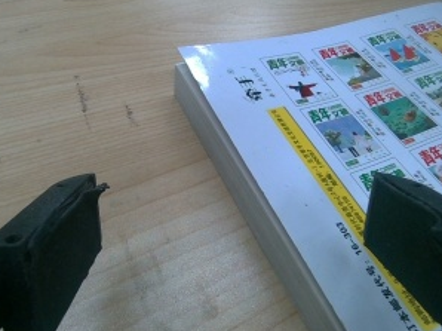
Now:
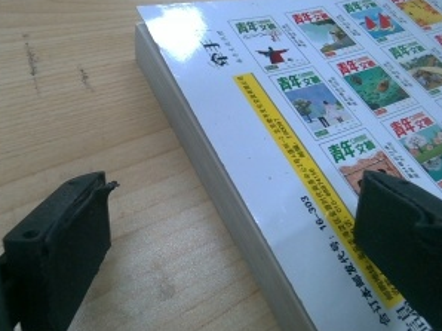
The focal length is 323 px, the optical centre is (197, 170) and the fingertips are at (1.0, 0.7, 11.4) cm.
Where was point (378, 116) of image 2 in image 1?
[406, 146]
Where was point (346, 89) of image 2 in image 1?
[374, 120]
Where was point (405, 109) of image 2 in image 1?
[434, 137]
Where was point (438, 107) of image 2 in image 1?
out of view
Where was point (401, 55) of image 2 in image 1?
[427, 85]
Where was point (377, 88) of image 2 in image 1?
[404, 118]
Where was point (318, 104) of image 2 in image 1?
[347, 135]
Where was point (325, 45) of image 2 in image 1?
[352, 78]
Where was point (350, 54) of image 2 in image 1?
[377, 85]
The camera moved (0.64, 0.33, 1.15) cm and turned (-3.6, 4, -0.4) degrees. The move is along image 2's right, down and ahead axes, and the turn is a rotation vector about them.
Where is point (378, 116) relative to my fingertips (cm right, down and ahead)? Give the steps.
Same point in image 1: (406, 146)
Lens distortion: small
Corrected for the turn = (406, 146) rotated by (3.6, -4, 0.4) degrees = (377, 128)
Shift in y = 128 - 116 = 12 px
Pixels from centre = 128 - 170 = -42 px
Depth = (focal length × move down - pixels from centre × move ahead) / shift = (323 × 0.33 - (-42) × 1.15) / 12 = (106.59 - (-48.3)) / 12 = 154.89 / 12 = 12.9 cm
Right of the camera = (x - centre x) × depth / focal length = (378 - 197) × 12.9 / 323 = 7.2 cm
Down from the camera = (y - centre y) × depth / focal length = (116 - 170) × 12.9 / 323 = -2.2 cm
From the fingertips = (right, down, depth) - fingertips = (7.2, -2.2, 12.9) - (1.0, 0.7, 11.4) = (6.2, -2.9, 1.5) cm
Between the fingers? no
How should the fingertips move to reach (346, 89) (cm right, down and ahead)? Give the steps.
Same point in image 1: (374, 120)
Lens distortion: small
Corrected for the turn = (374, 120) rotated by (3.6, -4, 0.4) degrees = (348, 102)
Shift in y = 102 - 89 = 13 px
Pixels from centre = 102 - 170 = -68 px
Depth = (focal length × move down - pixels from centre × move ahead) / shift = (323 × 0.33 - (-68) × 1.15) / 13 = (106.59 - (-78.2)) / 13 = 184.79 / 13 = 14.2 cm
Right of the camera = (x - centre x) × depth / focal length = (346 - 197) × 14.2 / 323 = 6.6 cm
Down from the camera = (y - centre y) × depth / focal length = (89 - 170) × 14.2 / 323 = -3.6 cm
From the fingertips = (right, down, depth) - fingertips = (6.6, -3.6, 14.2) - (1.0, 0.7, 11.4) = (5.6, -4.3, 2.8) cm
Between the fingers? no
